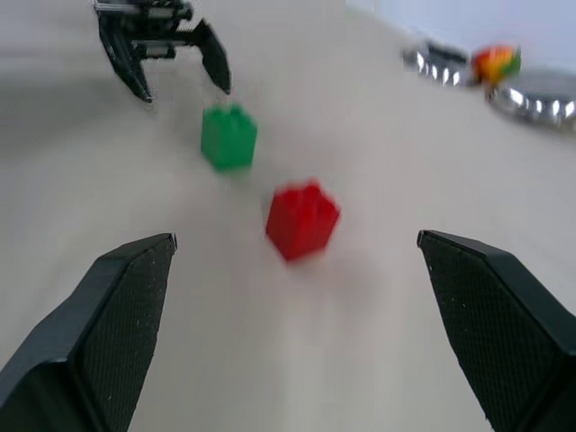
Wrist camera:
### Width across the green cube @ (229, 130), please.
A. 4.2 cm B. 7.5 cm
A

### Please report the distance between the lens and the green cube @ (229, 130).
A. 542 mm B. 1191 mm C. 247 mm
C

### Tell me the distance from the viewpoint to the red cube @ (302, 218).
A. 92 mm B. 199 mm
B

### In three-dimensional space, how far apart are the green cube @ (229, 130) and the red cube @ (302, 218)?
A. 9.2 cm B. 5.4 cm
A

